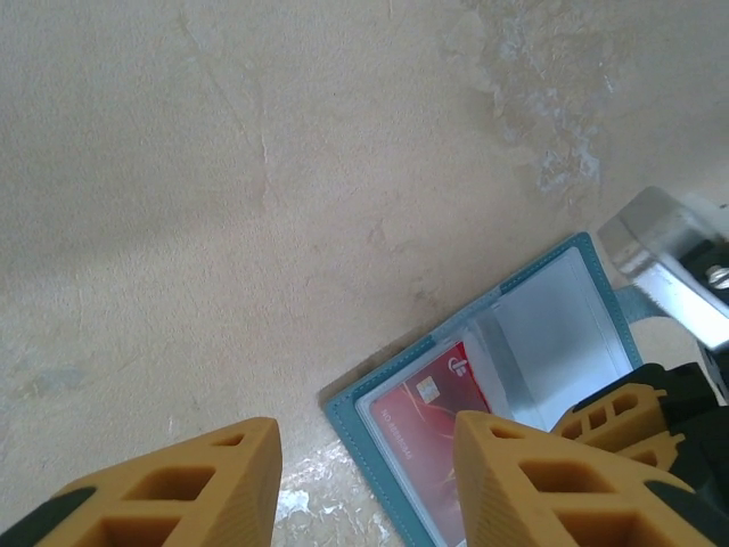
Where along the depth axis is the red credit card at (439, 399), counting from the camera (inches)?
About 8 in.
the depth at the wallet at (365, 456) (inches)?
8 in.
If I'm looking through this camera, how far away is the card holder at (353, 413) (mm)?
Somewhere near 199 mm.
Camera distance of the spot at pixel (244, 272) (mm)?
Maybe 182 mm.
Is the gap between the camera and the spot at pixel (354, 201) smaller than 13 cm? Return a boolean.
false
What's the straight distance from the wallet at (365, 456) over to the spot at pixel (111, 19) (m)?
Roughly 0.20 m.
